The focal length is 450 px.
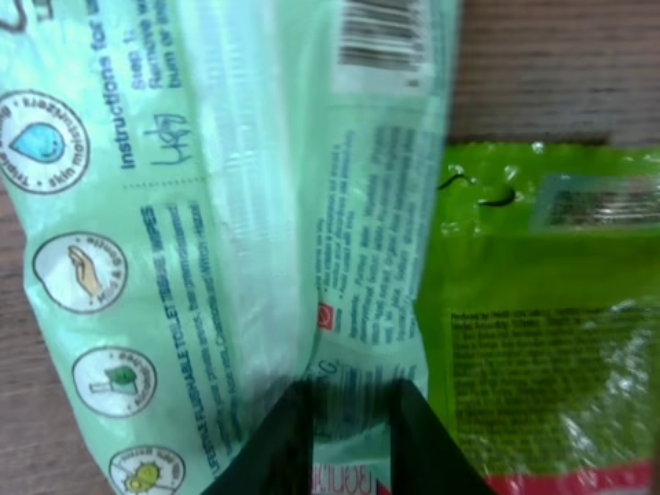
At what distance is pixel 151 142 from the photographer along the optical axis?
9.1 cm

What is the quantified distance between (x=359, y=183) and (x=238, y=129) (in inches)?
1.08

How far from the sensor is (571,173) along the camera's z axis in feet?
0.377

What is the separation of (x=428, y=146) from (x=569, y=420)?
3.57 inches

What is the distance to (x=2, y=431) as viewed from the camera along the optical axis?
0.111 meters

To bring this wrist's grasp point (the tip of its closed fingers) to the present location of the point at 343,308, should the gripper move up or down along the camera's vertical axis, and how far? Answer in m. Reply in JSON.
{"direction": "up", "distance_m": 0.021}

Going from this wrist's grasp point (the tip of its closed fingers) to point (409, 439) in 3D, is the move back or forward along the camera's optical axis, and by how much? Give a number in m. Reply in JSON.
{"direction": "back", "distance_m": 0.026}

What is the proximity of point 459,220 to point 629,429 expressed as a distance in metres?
0.088

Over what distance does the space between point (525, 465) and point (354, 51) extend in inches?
4.75

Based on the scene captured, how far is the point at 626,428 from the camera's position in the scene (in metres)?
0.130

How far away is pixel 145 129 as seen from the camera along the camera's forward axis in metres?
0.090

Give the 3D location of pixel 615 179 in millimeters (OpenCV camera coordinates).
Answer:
(78, -19, 118)

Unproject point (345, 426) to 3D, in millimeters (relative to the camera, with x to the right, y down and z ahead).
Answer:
(4, 39, 96)

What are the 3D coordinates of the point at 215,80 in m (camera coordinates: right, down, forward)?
(-0.023, -0.033, 0.090)

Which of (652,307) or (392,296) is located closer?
(392,296)

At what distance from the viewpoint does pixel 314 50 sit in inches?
3.65

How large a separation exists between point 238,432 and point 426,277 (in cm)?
5.8

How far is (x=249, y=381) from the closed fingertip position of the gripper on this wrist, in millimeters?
22

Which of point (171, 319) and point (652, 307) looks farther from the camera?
point (652, 307)

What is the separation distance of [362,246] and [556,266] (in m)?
0.058

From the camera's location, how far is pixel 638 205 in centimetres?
12.0

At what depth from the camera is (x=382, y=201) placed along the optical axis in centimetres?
9.7

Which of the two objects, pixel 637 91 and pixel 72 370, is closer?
pixel 72 370

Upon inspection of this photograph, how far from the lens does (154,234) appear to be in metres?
0.093

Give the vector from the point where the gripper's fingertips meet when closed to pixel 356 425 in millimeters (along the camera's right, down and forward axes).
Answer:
(2, 4, 1)
